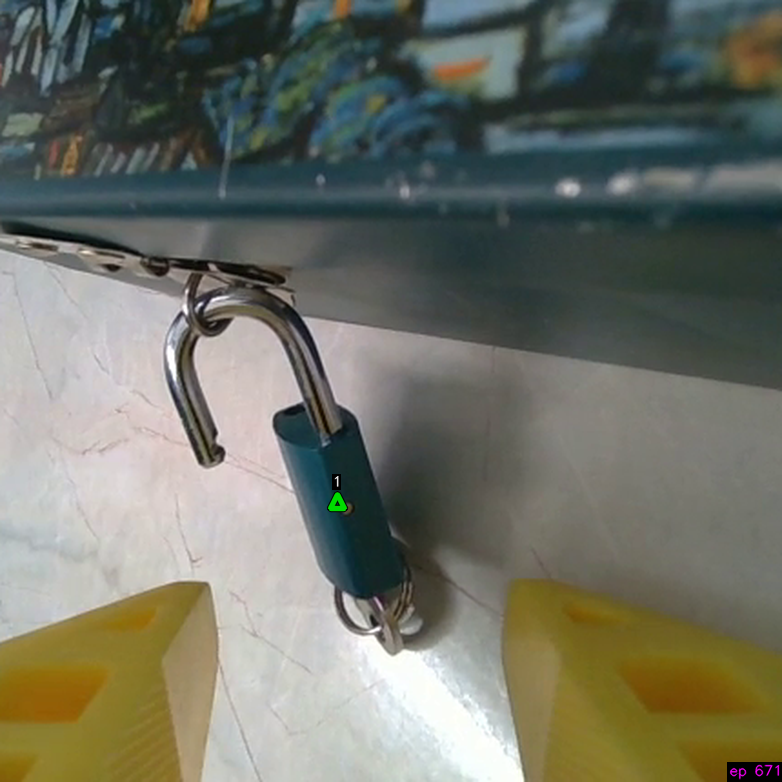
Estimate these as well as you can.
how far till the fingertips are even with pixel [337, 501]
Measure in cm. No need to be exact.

Approximately 1 cm.

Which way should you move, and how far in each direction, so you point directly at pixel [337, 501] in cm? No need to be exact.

That's 0 cm to the left and 1 cm up.

